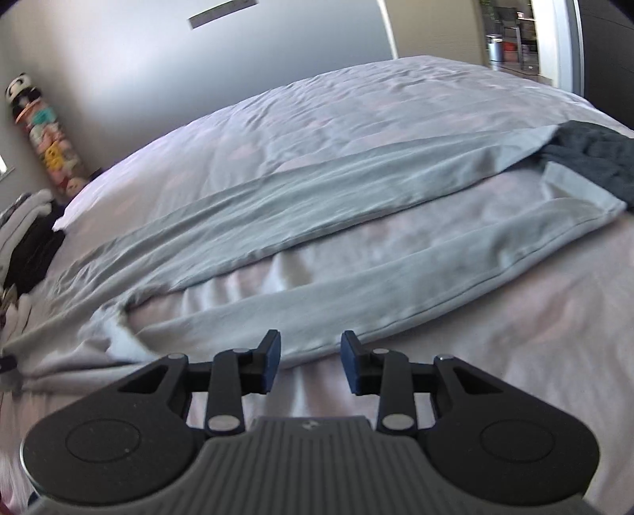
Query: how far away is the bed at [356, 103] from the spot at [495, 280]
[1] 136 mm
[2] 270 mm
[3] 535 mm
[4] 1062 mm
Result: 3
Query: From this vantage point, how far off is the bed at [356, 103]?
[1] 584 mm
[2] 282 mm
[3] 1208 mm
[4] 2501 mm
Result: 1
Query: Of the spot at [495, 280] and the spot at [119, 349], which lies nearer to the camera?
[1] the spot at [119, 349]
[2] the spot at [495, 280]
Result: 2
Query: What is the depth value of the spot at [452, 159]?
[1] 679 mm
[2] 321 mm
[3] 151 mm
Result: 2
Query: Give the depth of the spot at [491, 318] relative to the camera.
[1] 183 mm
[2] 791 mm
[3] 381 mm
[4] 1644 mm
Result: 1
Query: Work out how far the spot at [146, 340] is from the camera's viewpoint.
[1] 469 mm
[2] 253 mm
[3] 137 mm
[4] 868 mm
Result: 2
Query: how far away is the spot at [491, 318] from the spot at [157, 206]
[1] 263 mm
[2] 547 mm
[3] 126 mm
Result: 2
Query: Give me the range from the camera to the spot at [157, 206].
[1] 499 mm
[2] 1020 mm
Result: 1
